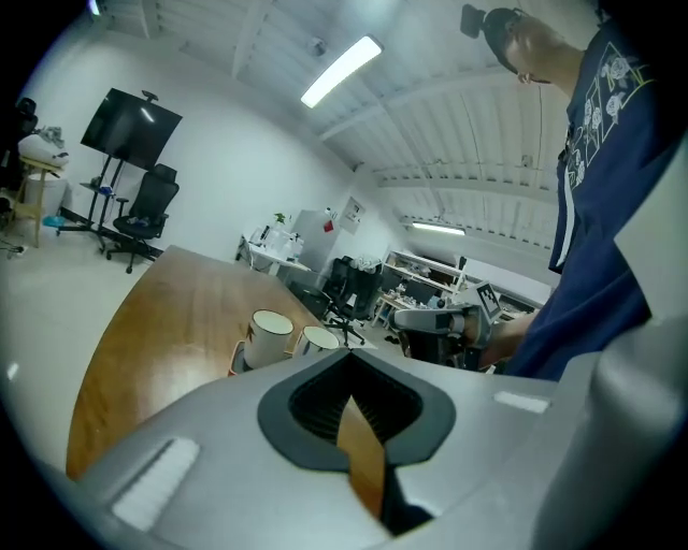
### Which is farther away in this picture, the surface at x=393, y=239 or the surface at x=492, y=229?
The surface at x=393, y=239

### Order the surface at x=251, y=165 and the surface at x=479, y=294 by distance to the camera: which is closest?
The surface at x=479, y=294

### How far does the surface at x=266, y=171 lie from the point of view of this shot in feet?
6.7 ft

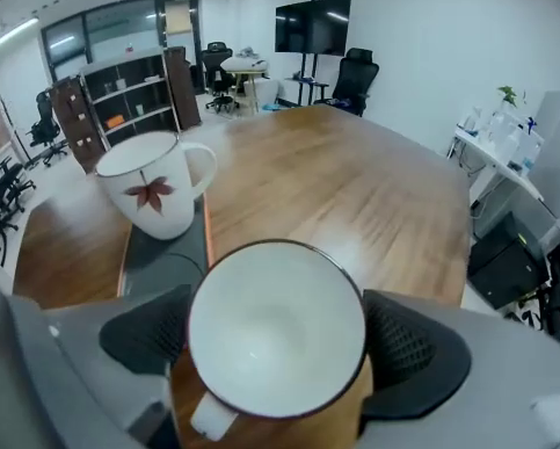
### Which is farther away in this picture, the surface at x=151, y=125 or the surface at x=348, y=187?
The surface at x=151, y=125

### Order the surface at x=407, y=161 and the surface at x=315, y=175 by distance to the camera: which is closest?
The surface at x=315, y=175

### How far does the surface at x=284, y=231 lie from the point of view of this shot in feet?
0.7 ft

